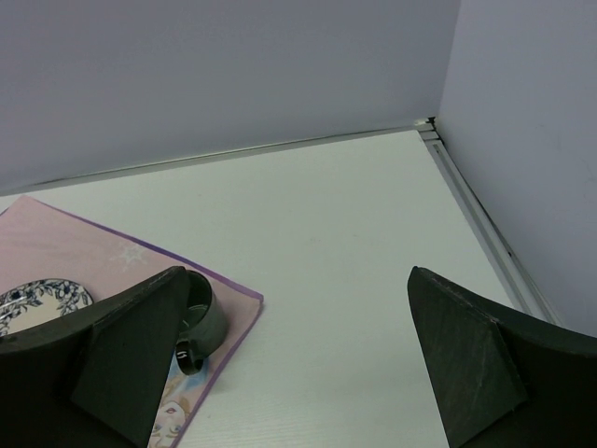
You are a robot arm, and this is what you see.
Q: How far is point [211, 245] from me, looking through this camera?
A: 59.8 cm
Q: How far is point [49, 282] from me, looking through this camera?
A: 56.1 cm
Q: How far is point [386, 63] from me, looking through this camera?
A: 66.0 cm
Q: How far is point [401, 287] from me, looking through this camera?
A: 50.9 cm
Q: How far is point [322, 34] from me, looking through this camera?
A: 60.9 cm
